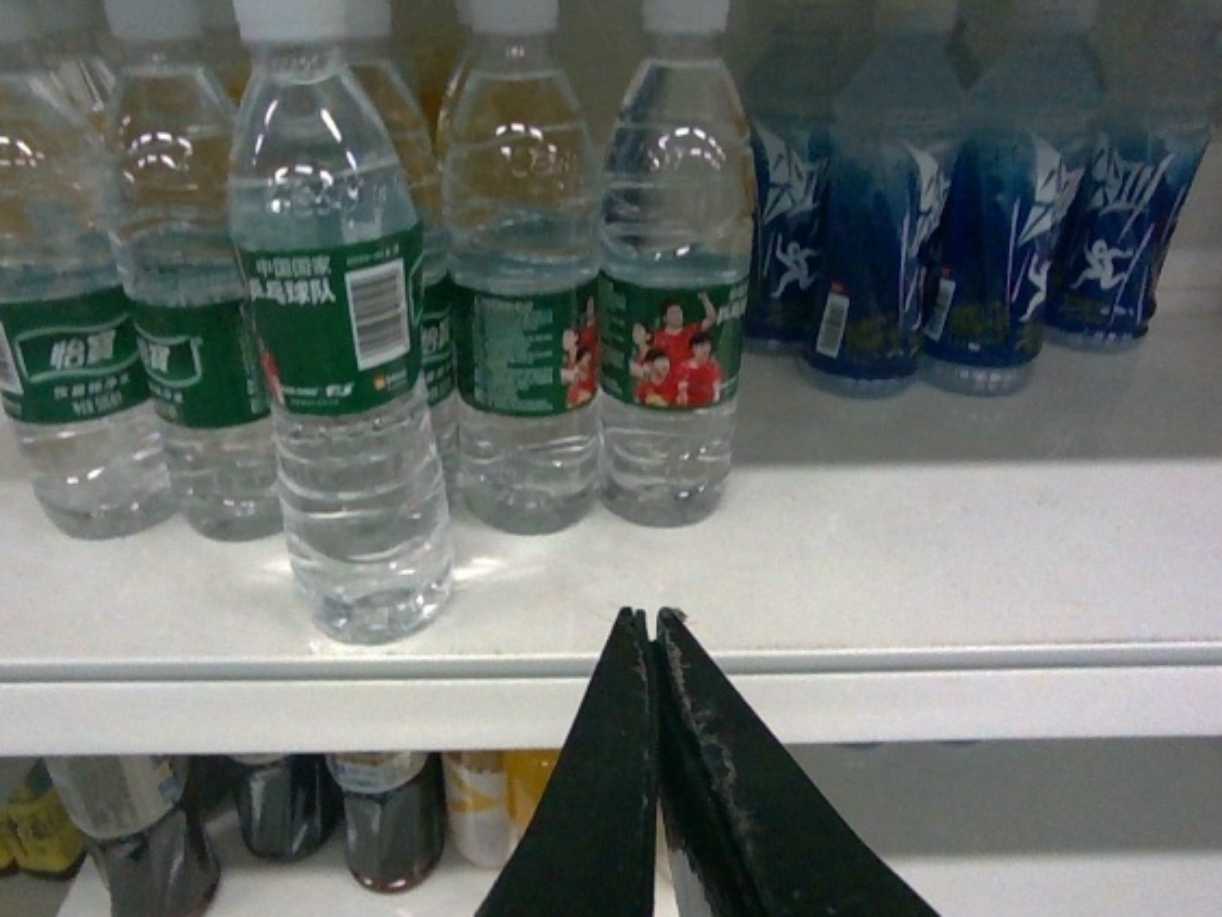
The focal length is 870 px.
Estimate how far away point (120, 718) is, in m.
0.326
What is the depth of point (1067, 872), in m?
0.567
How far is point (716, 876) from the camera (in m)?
0.069
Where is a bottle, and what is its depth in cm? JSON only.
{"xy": [323, 226], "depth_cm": 25.6}
